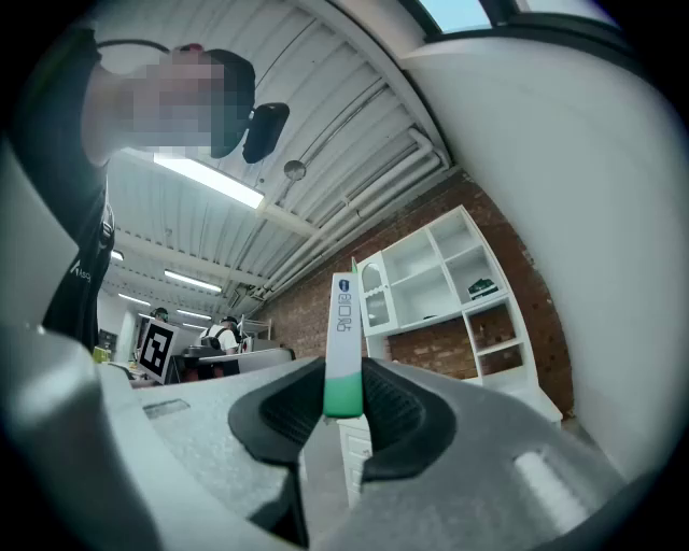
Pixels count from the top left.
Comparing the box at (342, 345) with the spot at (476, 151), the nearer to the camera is the box at (342, 345).
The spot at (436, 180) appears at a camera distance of 149 centimetres.
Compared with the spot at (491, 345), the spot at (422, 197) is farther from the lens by 76 centimetres.
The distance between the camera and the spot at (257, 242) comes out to 252 centimetres.
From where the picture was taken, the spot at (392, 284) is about 122 centimetres away.
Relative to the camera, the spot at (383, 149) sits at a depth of 150 centimetres.
